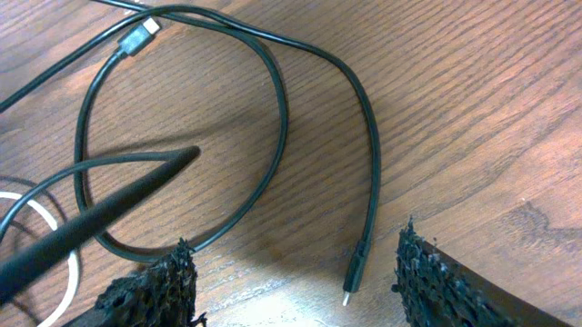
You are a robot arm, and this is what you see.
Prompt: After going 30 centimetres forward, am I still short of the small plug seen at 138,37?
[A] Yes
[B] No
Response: [B] No

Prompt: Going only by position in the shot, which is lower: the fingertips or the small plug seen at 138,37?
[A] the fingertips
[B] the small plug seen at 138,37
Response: [A] the fingertips

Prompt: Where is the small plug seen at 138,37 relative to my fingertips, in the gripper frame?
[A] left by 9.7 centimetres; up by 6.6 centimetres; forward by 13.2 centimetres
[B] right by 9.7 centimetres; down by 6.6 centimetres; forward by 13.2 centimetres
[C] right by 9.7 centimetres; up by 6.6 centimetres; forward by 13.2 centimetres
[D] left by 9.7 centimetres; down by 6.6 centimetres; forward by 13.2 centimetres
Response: [A] left by 9.7 centimetres; up by 6.6 centimetres; forward by 13.2 centimetres

